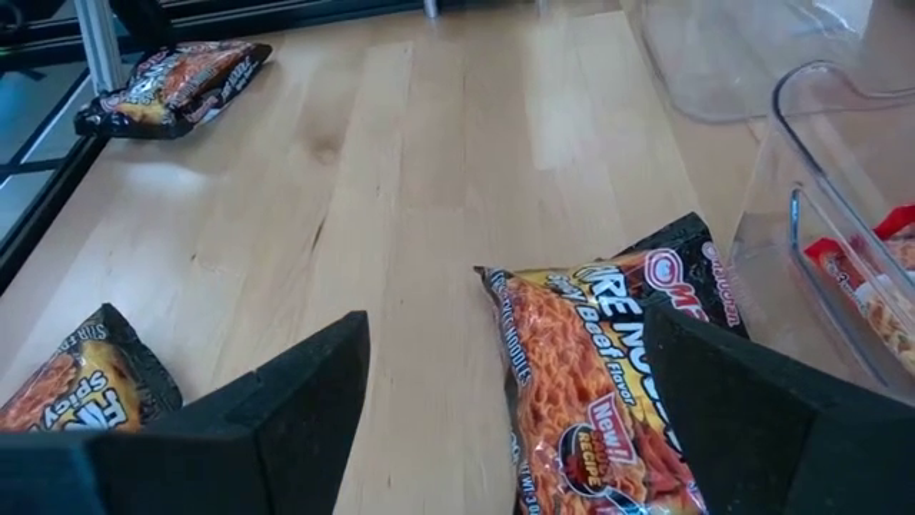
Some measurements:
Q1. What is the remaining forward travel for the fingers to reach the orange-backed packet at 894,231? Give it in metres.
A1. Around 0.103 m.

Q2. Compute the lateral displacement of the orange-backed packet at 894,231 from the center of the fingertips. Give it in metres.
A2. 0.188 m to the right.

